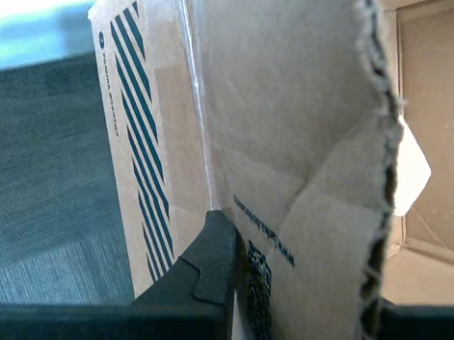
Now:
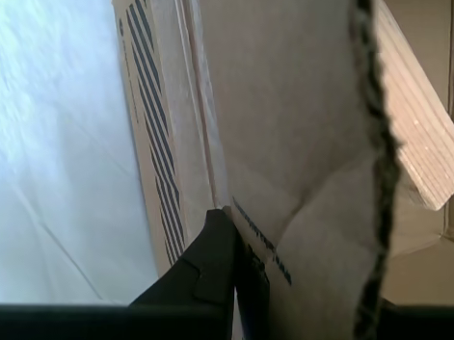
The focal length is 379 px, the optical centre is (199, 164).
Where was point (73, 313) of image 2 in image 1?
on the gripper
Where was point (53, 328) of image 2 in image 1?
on the gripper
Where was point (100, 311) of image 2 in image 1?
on the gripper
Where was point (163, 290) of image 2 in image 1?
on the gripper
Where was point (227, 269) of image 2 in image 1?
on the gripper
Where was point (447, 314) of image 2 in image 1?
on the gripper
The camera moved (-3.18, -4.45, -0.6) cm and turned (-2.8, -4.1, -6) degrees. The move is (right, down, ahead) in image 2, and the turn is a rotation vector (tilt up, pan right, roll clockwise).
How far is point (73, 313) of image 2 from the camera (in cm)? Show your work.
In image 1: it moves with the camera, so can't triangulate
Depth by eye: about 3.3 cm
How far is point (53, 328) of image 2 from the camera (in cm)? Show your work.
In image 1: it moves with the camera, so can't triangulate
Depth by eye: about 3.3 cm
